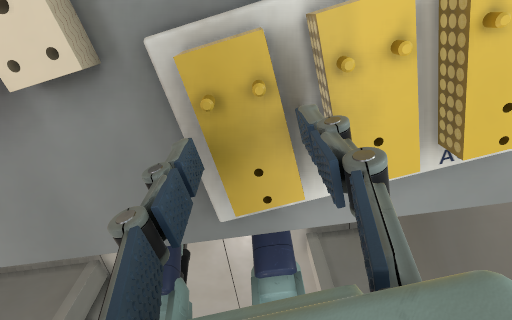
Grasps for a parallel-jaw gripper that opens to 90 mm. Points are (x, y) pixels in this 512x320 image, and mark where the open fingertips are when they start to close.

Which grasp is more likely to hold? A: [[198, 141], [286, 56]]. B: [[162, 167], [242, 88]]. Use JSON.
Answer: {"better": "A", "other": "finger_hits_object"}

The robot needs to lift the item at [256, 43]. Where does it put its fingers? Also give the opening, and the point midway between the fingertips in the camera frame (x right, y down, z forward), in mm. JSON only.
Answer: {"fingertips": [[197, 139], [298, 111]], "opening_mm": 77, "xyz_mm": [-6, -25, 212]}

